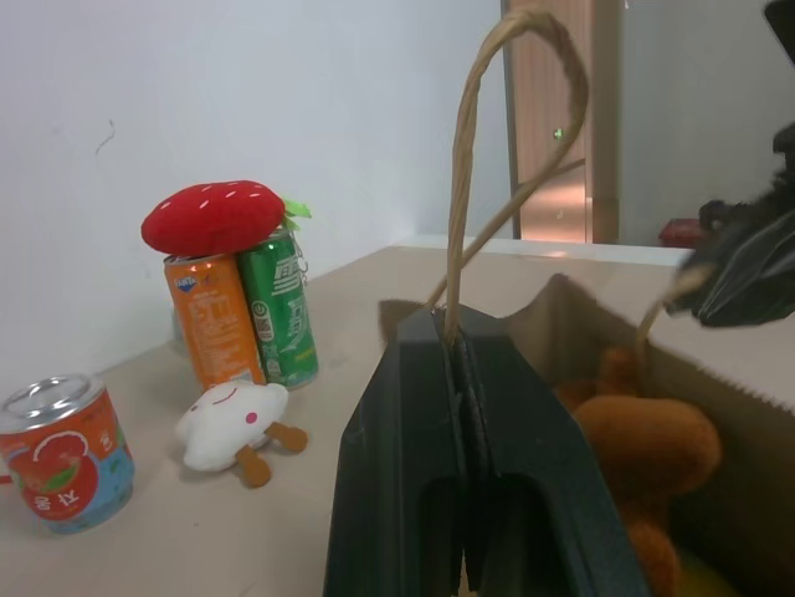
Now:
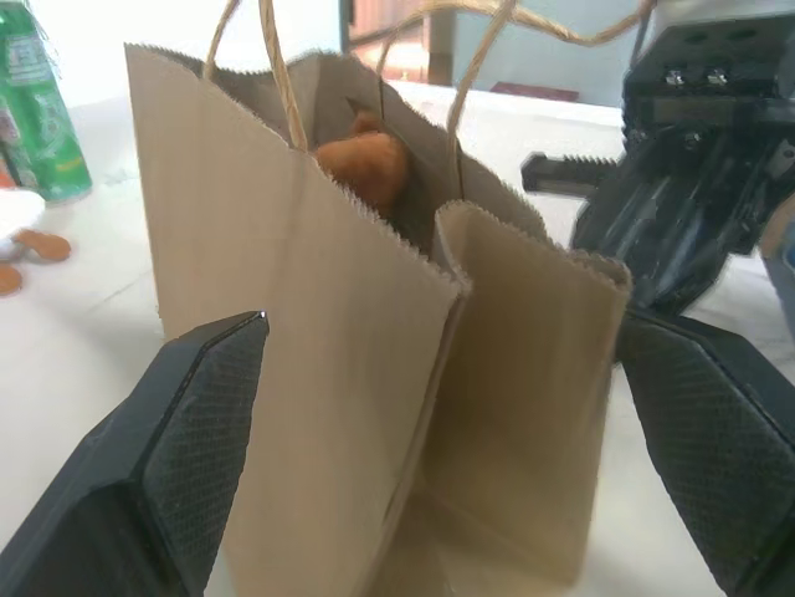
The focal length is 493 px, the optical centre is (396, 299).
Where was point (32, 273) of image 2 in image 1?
[277, 462]
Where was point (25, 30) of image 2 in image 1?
[287, 251]
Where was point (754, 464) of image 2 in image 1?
on the gripper
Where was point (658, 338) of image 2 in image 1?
on the gripper
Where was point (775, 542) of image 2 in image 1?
on the gripper
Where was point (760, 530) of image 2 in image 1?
on the gripper
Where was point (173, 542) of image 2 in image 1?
on the gripper
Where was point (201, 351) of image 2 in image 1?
on the gripper
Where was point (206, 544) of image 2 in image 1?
on the gripper
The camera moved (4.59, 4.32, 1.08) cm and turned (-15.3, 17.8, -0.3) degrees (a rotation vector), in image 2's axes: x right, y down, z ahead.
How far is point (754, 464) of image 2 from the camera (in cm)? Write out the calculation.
Match in image 1: it moves with the camera, so can't triangulate
Depth ≈ 6.2 cm
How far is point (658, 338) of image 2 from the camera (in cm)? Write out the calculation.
Match in image 1: it moves with the camera, so can't triangulate
Depth ≈ 8.3 cm
